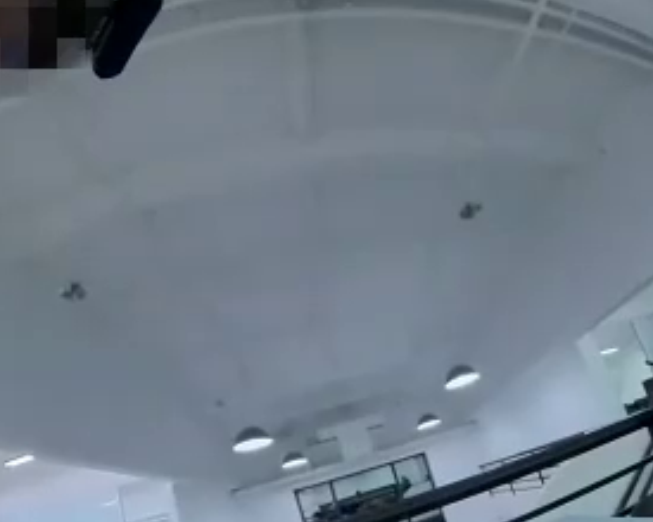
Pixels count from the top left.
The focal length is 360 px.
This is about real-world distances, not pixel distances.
Can you estimate how far the point at column 585, row 96 is from the point at column 186, row 359? No need to be exact. Write numbers in words.

Five hundred thirty-nine centimetres.

nearer the camera? the point at column 195, row 390 or the point at column 585, row 96

The point at column 585, row 96.

What's the distance from my viewpoint to the point at column 632, row 444? No need to be exact. Write numbers in words.

Two hundred thirty-one centimetres.

The point at column 404, row 468 to the point at column 540, row 293, how far? No need to be exact. Write numbers in words.

Four hundred ninety-seven centimetres.

I need the actual distance from the point at column 195, row 390 to the point at column 383, row 414, not the on-screen one. No need to be exact. Write numbers in words.

Three hundred sixty-nine centimetres.

How far into the scene is the point at column 404, row 468, counting from the camera? No need to be exact. Write numbers in words.

Six hundred seventy-seven centimetres.

